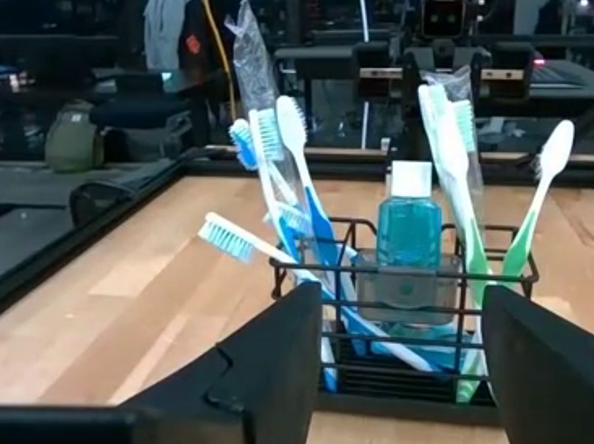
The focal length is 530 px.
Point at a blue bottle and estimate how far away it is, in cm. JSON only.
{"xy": [409, 211], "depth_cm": 29.5}
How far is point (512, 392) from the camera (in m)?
0.089
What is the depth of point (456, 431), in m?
0.318
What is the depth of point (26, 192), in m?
3.267
